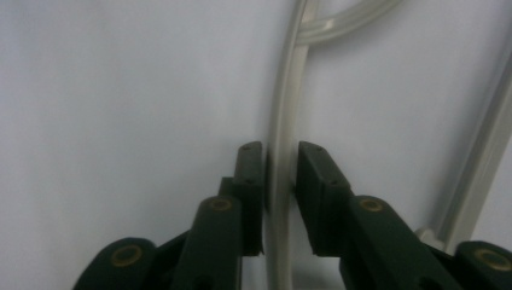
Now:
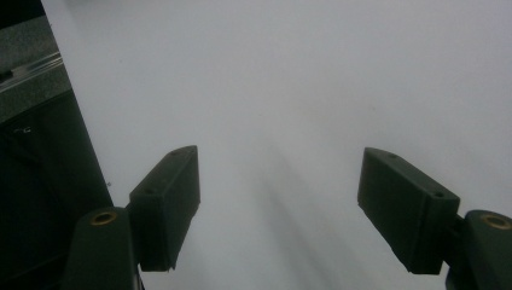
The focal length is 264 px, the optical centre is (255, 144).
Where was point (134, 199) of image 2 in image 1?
on the gripper
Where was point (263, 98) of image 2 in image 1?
[255, 110]
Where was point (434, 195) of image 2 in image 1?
on the gripper
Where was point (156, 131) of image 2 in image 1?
[58, 134]
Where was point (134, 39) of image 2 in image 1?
out of view
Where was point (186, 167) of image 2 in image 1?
on the gripper
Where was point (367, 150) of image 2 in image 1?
on the gripper
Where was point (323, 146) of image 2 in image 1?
hidden
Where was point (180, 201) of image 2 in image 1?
on the gripper
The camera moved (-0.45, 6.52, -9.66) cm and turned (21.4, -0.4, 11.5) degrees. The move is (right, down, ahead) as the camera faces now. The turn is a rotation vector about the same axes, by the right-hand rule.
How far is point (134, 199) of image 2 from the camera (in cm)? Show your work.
Match in image 1: it moves with the camera, so can't triangulate
Depth ≈ 6.7 cm
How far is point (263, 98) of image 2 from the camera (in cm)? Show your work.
Match in image 1: (255, 110)
Lens distortion: small
Corrected for the turn = (255, 110) rotated by (-21.4, 0.4, -11.5) degrees = (260, 210)
Parallax in y = 210 − 98 = 112 px
Pixels from centre = 210 − 144 = 66 px
Depth = (focal length × move down − pixels from centre × move ahead) ÷ parallax = (264 × 6.52 − 66 × (-9.66)) ÷ 112 = (1721.28 − (-637.56)) ÷ 112 = 2358.84 ÷ 112 = 21.1 cm
